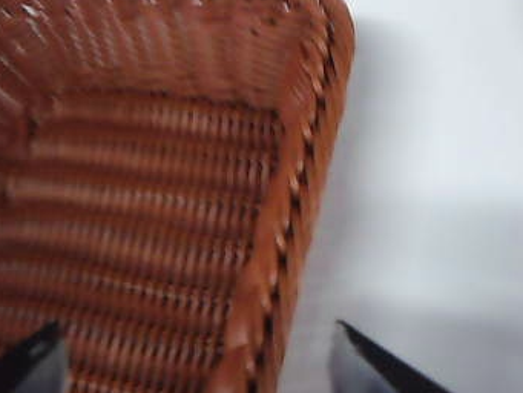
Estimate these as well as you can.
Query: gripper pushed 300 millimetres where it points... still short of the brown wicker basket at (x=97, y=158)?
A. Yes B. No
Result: B.
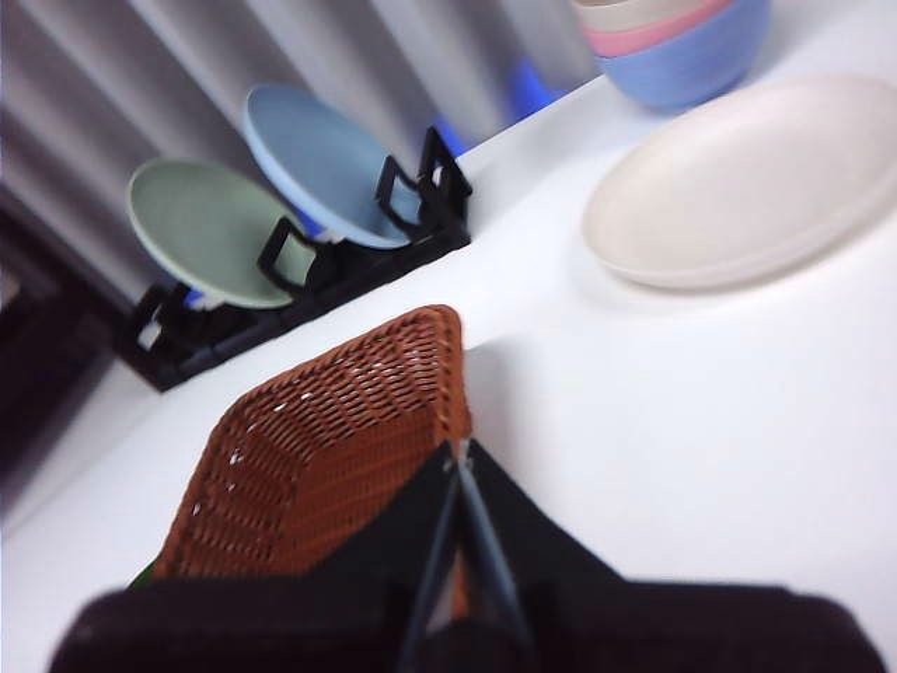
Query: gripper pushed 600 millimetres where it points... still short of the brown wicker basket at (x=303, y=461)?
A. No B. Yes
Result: A.
